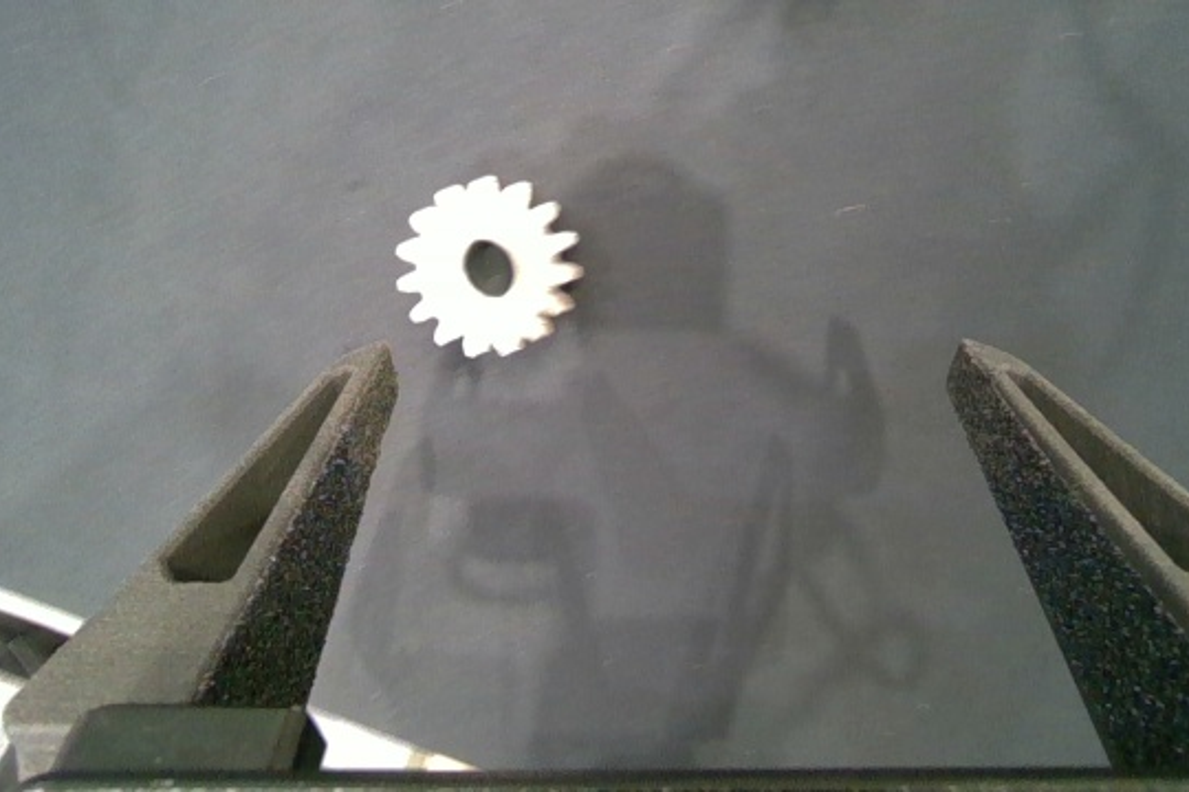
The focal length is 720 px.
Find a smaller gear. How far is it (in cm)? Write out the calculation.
Location: (489, 267)
Edge pixels: (444, 190), (530, 339)
Apparent size = sqrt((530 - 444)^2 + (339 - 190)^2) = 172 px
Physical size: about 4.1 cm
Distance from the camera = focal length * physical size / apparent size = 720 * 4.1 / 172 = 17.2 cm
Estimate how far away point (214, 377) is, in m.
0.207
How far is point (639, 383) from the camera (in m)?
0.205
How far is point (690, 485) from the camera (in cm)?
21.2
